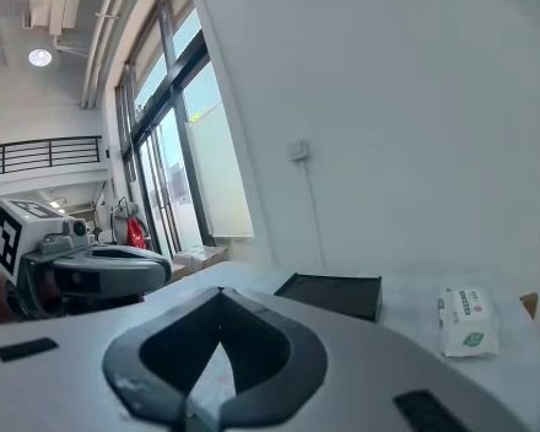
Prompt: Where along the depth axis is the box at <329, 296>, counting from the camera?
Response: 44.1 centimeters.

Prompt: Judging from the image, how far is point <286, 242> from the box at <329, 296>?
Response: 56.1 centimeters.

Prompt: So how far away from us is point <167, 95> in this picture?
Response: 176.5 centimeters.

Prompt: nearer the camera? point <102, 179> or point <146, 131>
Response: Point <146, 131>.

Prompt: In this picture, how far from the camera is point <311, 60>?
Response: 68.8 centimeters.

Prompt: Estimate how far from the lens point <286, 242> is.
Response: 99.6 centimeters.

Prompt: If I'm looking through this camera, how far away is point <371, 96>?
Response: 62.1 centimeters.

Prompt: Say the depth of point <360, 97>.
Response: 64.3 centimeters.

